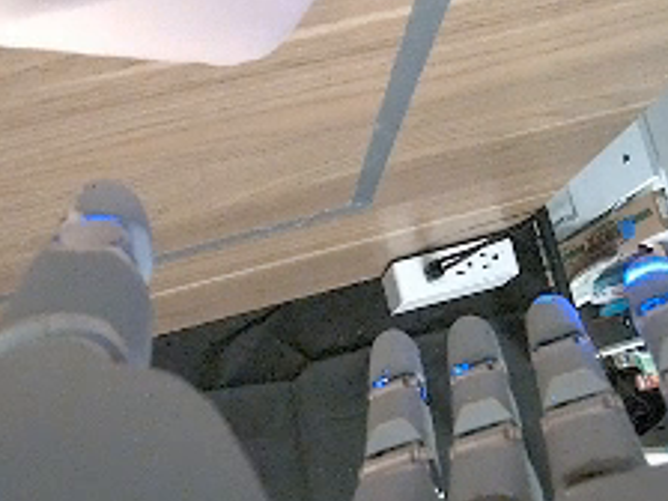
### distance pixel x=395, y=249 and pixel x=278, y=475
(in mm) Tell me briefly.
The distance from pixel x=395, y=249 to pixel x=278, y=475 is 358 mm.

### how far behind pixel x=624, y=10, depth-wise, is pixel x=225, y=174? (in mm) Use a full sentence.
The offset in depth of pixel x=225, y=174 relative to pixel x=624, y=10 is 58 mm.

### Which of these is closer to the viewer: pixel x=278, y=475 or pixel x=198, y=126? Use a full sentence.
Out of pixel x=278, y=475 and pixel x=198, y=126, closest to the camera is pixel x=198, y=126.

